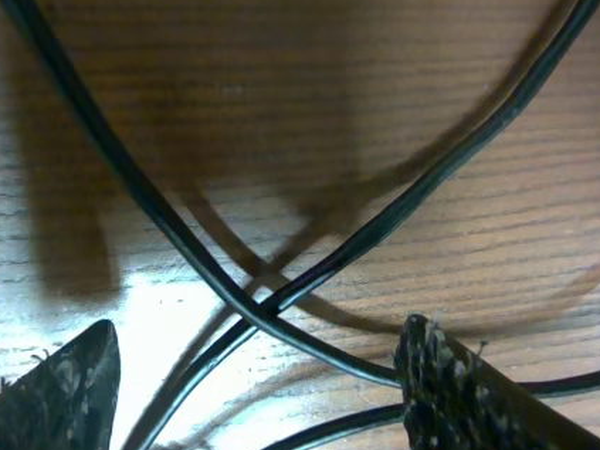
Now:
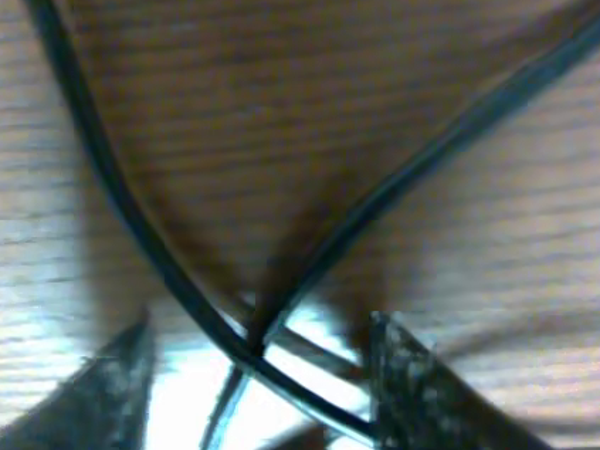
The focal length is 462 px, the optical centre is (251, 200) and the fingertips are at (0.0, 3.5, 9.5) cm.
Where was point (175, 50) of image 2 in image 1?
[227, 106]
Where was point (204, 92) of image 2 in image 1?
[245, 140]
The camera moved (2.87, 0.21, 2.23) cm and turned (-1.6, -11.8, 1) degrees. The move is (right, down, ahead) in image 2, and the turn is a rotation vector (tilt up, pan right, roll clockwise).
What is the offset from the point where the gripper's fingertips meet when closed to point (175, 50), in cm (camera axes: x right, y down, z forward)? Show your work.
In image 1: (227, 106)
Lens distortion: small
Corrected for the turn = (227, 106) rotated by (1.6, 11.8, -1) degrees = (321, 91)
Parallax in x = 321 - 175 = 146 px
Pixels from centre = 321 - 251 = 70 px
Depth = (focal length * move right - pixels from centre * move ahead) / parallax = (462 * 2.87 - 70 * 2.23) / 146 = (1325.94 - 156.1) / 146 = 1169.84 / 146 = 8.0 cm
Right of the camera = (x - centre x) * depth / focal length = (175 - 251) * 8.0 / 462 = -1.3 cm
Down from the camera = (y - centre y) * depth / focal length = (50 - 200) * 8.0 / 462 = -2.6 cm
From the fingertips = (right, down, depth) - fingertips = (-1.3, -2.6, 8.0) - (0.0, 3.5, 9.5) = (-1.3, -6.1, -1.5) cm
Would the fingertips close on that exact spot? no
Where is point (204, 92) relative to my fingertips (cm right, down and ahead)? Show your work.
In image 1: (245, 140)
Lens distortion: small
Corrected for the turn = (245, 140) rotated by (1.6, 11.8, -1) degrees = (340, 125)
Parallax in x = 340 - 204 = 136 px
Pixels from centre = 340 - 251 = 89 px
Depth = (focal length * move right - pixels from centre * move ahead) / parallax = (462 * 2.87 - 89 * 2.23) / 136 = (1325.94 - 198.47) / 136 = 1127.47 / 136 = 8.3 cm
Right of the camera = (x - centre x) * depth / focal length = (204 - 251) * 8.3 / 462 = -0.8 cm
Down from the camera = (y - centre y) * depth / focal length = (92 - 200) * 8.3 / 462 = -1.9 cm
From the fingertips = (right, down, depth) - fingertips = (-0.8, -1.9, 8.3) - (0.0, 3.5, 9.5) = (-0.8, -5.4, -1.2) cm
Would the fingertips close on that exact spot? no
